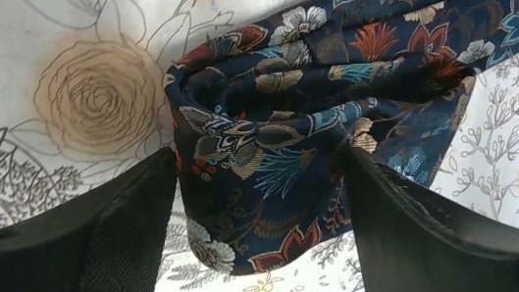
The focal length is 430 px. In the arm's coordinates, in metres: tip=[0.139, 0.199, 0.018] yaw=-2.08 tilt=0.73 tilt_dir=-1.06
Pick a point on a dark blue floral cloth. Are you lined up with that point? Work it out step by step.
Dark blue floral cloth: at (346, 72)
Where the gripper would land, going straight down: (260, 157)
Offset right in the image ≈ 0.038 m
Offset up in the image ≈ 0.027 m
Image right, in the arm's axes = (cos(yaw), sin(yaw)) = (cos(-2.08), sin(-2.08)) = (-0.487, -0.873)
Image up, in the arm's axes = (-sin(yaw), cos(yaw)) = (0.873, -0.487)
Move = offset right × image right + offset up × image up = 0.038 × (-0.487, -0.873) + 0.027 × (0.873, -0.487) = (0.005, -0.046) m
Goal = tip + move = (0.139, 0.199) + (0.005, -0.046) = (0.144, 0.153) m
Length of the move = √(0.005² + (-0.046)²) = 0.046 m
Lined up (within 0.02 m)? 0.046 ≥ 0.02, so no
